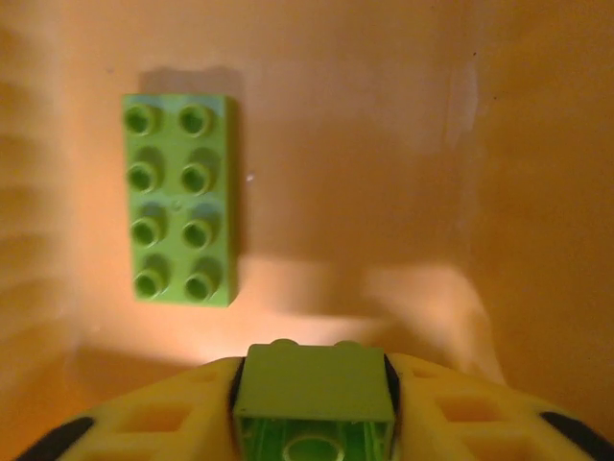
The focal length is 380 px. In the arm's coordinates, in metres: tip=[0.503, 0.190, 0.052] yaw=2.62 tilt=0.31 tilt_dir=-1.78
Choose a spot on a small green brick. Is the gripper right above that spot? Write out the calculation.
Small green brick: at (312, 379)
Going straight down, the gripper lands at: (314, 373)
Offset right in the picture ~ 0.001 m
Offset up in the picture ~ 0.004 m
Picture right, in the arm's axes = (cos(yaw), sin(yaw)) = (cos(2.62), sin(2.62)) = (-0.867, 0.498)
Picture up, in the arm's axes = (-sin(yaw), cos(yaw)) = (-0.498, -0.867)
Move = offset right * picture right + offset up * picture up = 0.001 * (-0.867, 0.498) + 0.004 * (-0.498, -0.867) = (-0.003, -0.003) m
Goal = tip + move = (0.503, 0.190) + (-0.003, -0.003) = (0.500, 0.187) m
Length of the move = sqrt((-0.003)**2 + (-0.003)**2) = 0.004 m
Lined up (within 0.02 m)? 0.004 < 0.02, so yes
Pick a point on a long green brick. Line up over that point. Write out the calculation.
Long green brick: at (180, 199)
Going straight down, the gripper lands at: (314, 373)
Offset right in the picture ~ -0.040 m
Offset up in the picture ~ 0.043 m
Picture right, in the arm's axes = (cos(yaw), sin(yaw)) = (cos(2.62), sin(2.62)) = (-0.867, 0.498)
Picture up, in the arm's axes = (-sin(yaw), cos(yaw)) = (-0.498, -0.867)
Move = offset right * picture right + offset up * picture up = -0.040 * (-0.867, 0.498) + 0.043 * (-0.498, -0.867) = (0.013, -0.057) m
Goal = tip + move = (0.503, 0.190) + (0.013, -0.057) = (0.516, 0.133) m
Length of the move = sqrt(0.013**2 + (-0.057)**2) = 0.058 m
Lined up already (within 0.02 m)? 0.058 >= 0.02, so no
